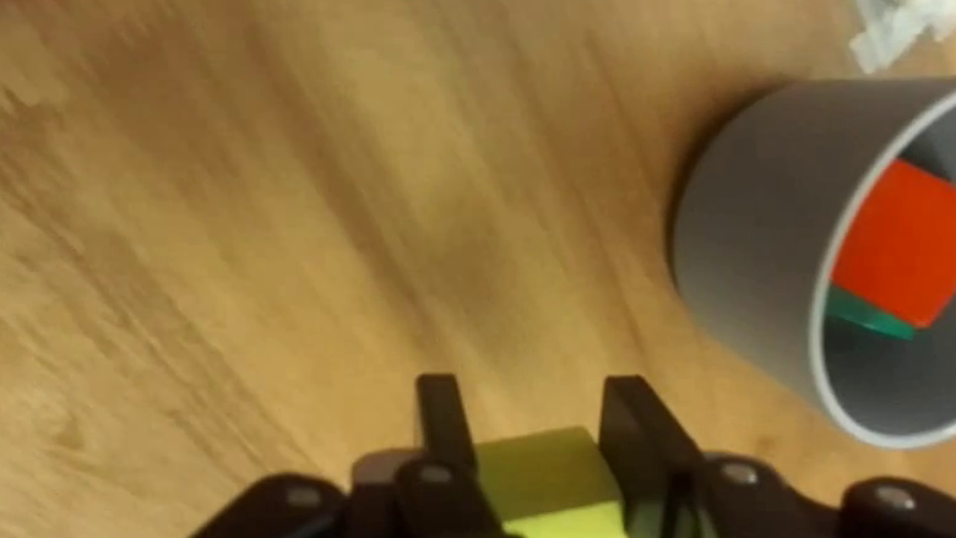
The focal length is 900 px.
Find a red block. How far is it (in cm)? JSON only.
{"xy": [928, 228], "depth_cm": 19.1}
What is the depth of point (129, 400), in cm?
20.2
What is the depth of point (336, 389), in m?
0.221
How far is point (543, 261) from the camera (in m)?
0.230
